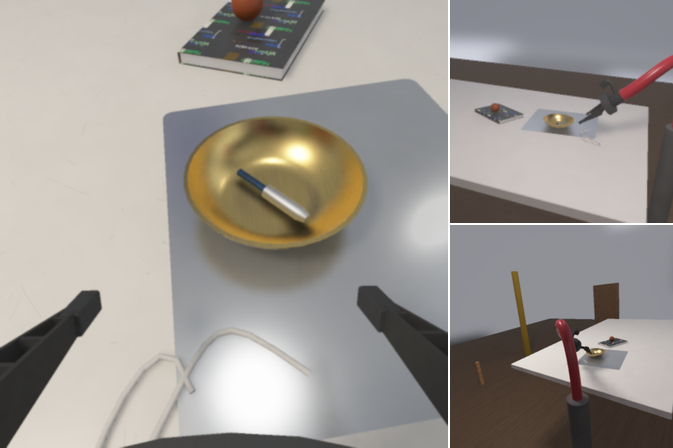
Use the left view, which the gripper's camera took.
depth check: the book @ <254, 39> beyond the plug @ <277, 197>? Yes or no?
yes
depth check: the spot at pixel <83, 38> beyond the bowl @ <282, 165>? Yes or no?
yes
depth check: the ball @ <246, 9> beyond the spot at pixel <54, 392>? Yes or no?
yes
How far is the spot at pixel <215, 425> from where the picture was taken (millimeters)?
The camera is 162 millimeters from the spot at pixel <215, 425>.
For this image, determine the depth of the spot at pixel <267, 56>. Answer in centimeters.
35.0 centimeters.
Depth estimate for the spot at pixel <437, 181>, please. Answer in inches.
Close to 9.8 inches.
